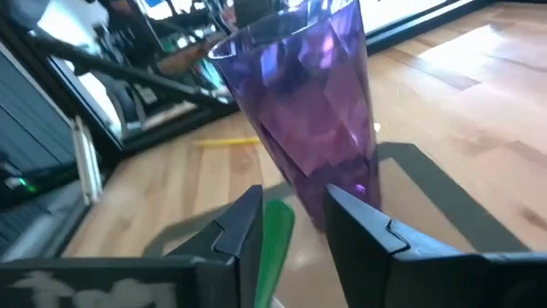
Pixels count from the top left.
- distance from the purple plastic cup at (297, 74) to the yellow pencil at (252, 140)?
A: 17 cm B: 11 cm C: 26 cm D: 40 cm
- C
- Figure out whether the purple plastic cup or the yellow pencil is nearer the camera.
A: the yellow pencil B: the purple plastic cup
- B
